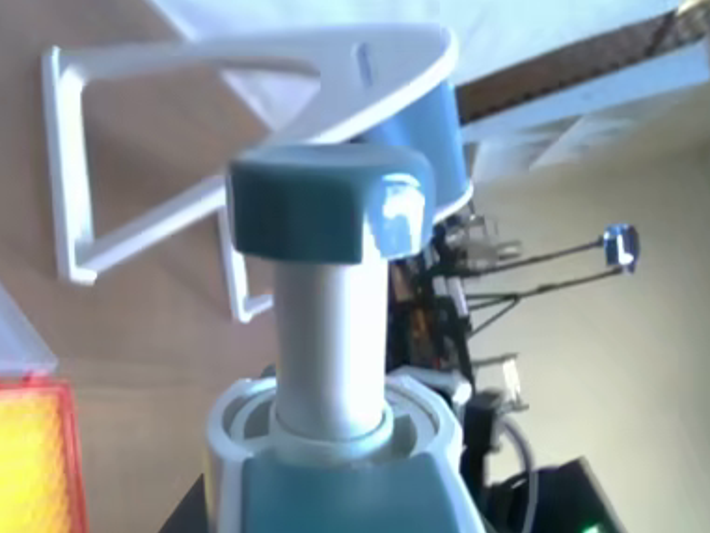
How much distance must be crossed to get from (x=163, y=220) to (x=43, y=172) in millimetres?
94

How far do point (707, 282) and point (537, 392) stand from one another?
45.90 inches

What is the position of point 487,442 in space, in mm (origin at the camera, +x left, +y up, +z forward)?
(-65, -87, 303)

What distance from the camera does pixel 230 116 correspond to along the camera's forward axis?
807 mm

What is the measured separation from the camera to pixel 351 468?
67 mm

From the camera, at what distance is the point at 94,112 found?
1.546 ft

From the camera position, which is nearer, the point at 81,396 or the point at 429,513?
the point at 429,513

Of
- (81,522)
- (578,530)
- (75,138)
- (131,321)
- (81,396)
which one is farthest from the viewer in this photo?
(131,321)

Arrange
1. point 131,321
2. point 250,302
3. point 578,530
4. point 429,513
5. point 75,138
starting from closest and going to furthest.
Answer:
point 429,513
point 578,530
point 75,138
point 131,321
point 250,302

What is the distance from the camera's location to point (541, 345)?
11.975ft

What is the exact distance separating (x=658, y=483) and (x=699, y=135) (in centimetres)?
196.6

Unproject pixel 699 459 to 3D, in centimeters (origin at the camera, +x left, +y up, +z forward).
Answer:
(-193.8, -109.1, 353.7)

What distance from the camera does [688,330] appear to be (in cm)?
362.8

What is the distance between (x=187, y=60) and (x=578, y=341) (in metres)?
3.600

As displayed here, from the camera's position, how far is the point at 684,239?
12.052 ft

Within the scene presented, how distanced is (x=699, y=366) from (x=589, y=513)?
3763 mm

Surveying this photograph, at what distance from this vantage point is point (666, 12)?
103.3 cm

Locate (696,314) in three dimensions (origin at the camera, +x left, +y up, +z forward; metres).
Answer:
(-1.962, -0.276, 3.636)

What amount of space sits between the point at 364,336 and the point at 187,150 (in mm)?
618

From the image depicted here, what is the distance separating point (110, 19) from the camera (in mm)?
531

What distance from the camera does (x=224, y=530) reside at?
0.060m

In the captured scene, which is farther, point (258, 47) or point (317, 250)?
point (258, 47)

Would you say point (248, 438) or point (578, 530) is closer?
point (248, 438)
